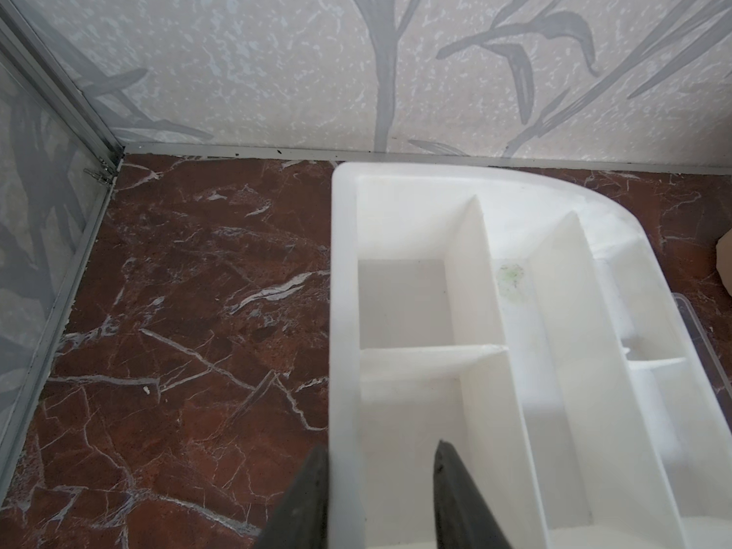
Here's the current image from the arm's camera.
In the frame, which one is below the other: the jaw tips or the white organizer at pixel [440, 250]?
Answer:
the jaw tips
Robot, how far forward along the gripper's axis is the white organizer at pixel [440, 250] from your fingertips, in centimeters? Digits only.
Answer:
10
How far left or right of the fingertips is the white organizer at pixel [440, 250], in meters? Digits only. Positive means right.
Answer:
0.03
